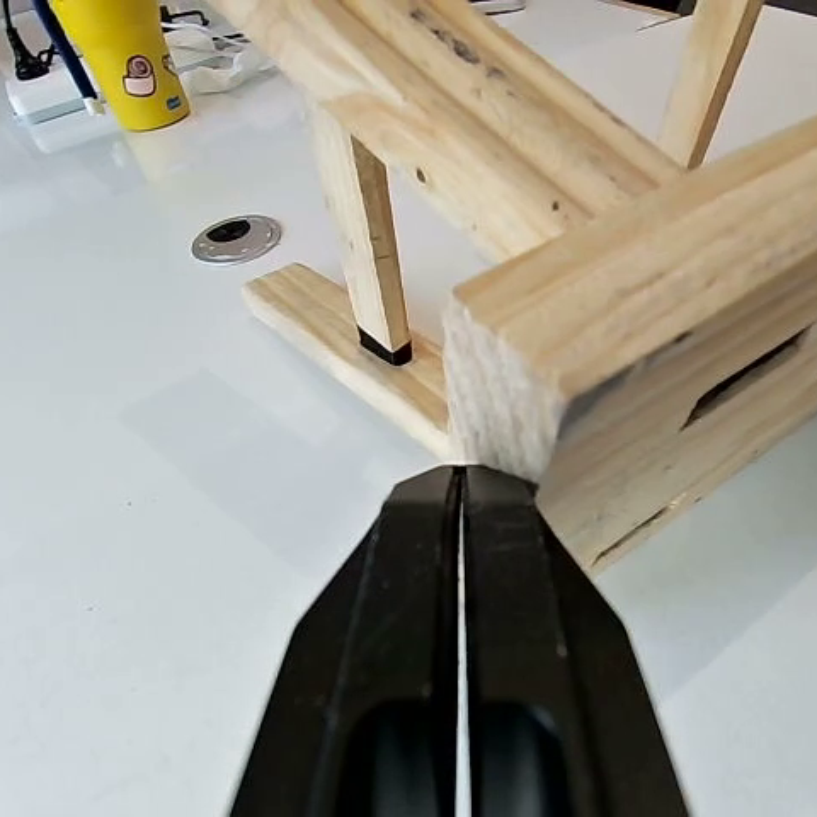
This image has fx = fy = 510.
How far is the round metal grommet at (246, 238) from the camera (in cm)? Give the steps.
Physical size: about 5.8 cm
Endpoints: (192, 245), (280, 234)
Size in the image = sqrt((280 - 192)^2 + (245 - 234)^2) = 89 px
Depth = focal length * physical size / size in the image = 510 * 5.8 / 89 = 33.2 cm
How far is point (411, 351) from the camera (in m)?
0.233
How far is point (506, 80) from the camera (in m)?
0.108
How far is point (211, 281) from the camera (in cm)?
31.7
